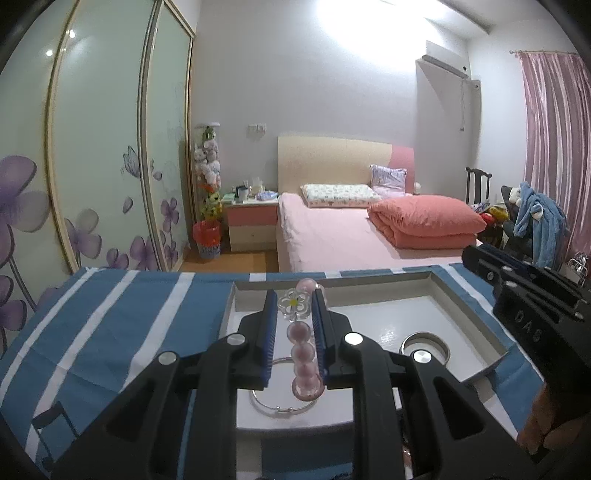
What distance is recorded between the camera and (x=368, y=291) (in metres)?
0.325

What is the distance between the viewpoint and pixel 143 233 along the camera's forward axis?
48.87 inches

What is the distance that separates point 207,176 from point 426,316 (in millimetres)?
1994

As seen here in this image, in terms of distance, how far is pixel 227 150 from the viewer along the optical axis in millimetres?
2000

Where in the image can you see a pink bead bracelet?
[303,350]

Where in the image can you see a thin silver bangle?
(282, 406)

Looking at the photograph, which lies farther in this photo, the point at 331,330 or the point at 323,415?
the point at 323,415

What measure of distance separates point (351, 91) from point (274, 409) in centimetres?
246.0

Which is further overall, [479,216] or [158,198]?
[158,198]

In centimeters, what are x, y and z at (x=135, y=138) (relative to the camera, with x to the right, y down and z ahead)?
(-98.4, -63.5, 104.1)

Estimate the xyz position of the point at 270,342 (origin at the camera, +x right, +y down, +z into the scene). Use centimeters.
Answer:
(-0.9, 3.9, 8.1)

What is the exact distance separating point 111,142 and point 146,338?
45.12 inches

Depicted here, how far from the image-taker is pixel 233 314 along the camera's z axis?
28.4 centimetres

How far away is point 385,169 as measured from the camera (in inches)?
81.70

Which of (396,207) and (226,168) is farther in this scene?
(226,168)

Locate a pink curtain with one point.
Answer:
(550, 147)

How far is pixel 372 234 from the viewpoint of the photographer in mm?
1363

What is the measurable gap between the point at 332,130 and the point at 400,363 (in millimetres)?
2294

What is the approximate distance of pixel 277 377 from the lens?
203 mm

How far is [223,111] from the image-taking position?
1.842 metres
